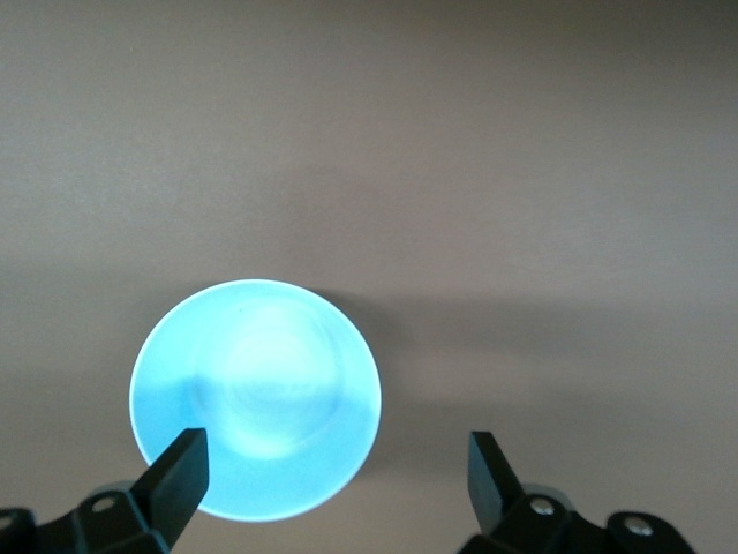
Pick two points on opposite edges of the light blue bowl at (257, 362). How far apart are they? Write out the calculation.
Physical size: about 12.1 cm
Opposite edges: (165, 317), (350, 481)
Size in pixels = sqrt((350 - 165)^2 + (481 - 317)^2) = 247 px
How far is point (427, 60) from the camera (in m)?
0.257
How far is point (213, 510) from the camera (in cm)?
21.6
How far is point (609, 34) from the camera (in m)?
0.265
